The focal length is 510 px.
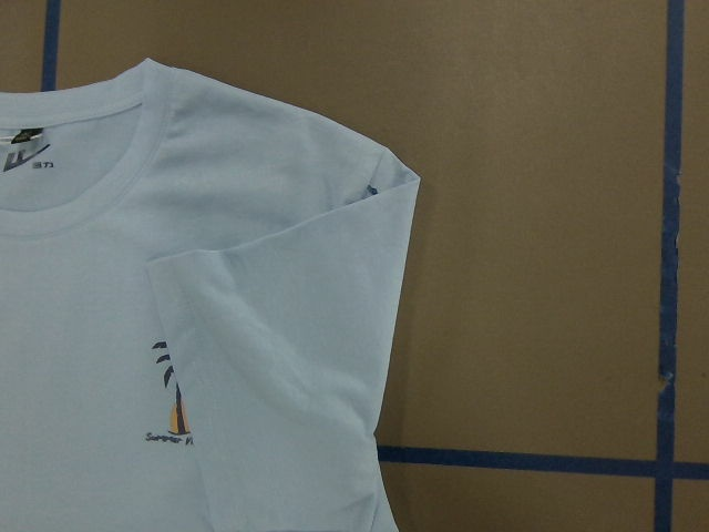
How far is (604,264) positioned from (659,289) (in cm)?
3.5

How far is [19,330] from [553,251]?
1.123ft

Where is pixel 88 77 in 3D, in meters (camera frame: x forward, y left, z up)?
(0.338, 0.177, 0.124)

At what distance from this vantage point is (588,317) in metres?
0.308

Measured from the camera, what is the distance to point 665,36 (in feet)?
1.022

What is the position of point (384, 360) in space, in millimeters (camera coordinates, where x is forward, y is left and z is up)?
(313, -18, -59)

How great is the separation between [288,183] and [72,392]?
192mm

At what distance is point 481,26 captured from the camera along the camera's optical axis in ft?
1.050

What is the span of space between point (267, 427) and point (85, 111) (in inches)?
9.29

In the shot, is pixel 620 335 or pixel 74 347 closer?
pixel 620 335

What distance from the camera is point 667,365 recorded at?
0.304m

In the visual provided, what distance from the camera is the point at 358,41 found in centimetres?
32.5

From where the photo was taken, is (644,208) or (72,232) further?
(72,232)

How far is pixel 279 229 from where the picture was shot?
323 millimetres

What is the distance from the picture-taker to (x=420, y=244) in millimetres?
318

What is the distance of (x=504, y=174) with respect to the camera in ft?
1.035

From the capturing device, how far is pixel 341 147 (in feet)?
1.050

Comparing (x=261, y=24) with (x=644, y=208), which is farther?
(x=261, y=24)

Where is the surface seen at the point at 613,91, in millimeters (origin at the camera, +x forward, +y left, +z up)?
(313, -157, 106)

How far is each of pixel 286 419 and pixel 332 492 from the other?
5.2 centimetres
